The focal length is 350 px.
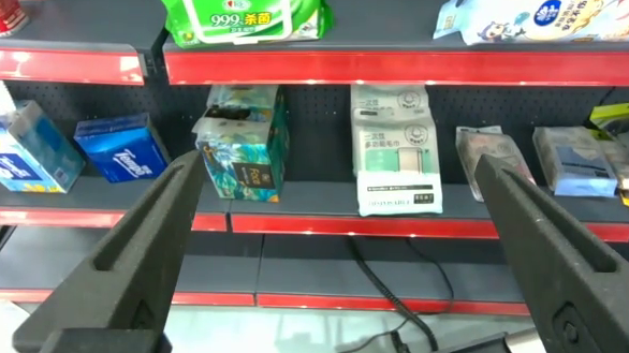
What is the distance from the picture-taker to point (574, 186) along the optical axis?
0.741m

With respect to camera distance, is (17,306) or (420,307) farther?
(17,306)

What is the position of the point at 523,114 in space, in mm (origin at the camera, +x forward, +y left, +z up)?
(856, -506, 151)

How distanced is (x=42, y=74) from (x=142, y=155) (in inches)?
12.52

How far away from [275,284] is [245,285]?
0.289 ft

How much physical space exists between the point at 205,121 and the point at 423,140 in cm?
43.4

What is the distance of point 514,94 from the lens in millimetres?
825

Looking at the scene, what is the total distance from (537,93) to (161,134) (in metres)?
0.911

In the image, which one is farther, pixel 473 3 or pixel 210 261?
pixel 210 261

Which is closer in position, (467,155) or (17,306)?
(467,155)

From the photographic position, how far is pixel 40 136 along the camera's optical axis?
2.460 ft

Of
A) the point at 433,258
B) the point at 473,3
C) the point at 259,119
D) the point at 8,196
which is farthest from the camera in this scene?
the point at 433,258

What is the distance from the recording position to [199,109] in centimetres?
87.5

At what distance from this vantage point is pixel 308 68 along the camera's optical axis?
44.0 cm

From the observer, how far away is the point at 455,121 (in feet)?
2.903

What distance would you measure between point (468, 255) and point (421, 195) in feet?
1.546

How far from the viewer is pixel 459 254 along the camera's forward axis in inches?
41.95

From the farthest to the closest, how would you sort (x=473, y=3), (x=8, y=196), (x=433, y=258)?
(x=433, y=258) → (x=8, y=196) → (x=473, y=3)

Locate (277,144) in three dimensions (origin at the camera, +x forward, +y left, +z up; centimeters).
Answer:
(71.9, 7.5, 6.5)

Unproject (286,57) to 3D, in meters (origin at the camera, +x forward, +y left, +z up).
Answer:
(0.435, 0.035, 0.146)

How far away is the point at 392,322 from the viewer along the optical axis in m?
1.081

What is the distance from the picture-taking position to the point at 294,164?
82.6 cm

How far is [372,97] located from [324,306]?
62.2 centimetres
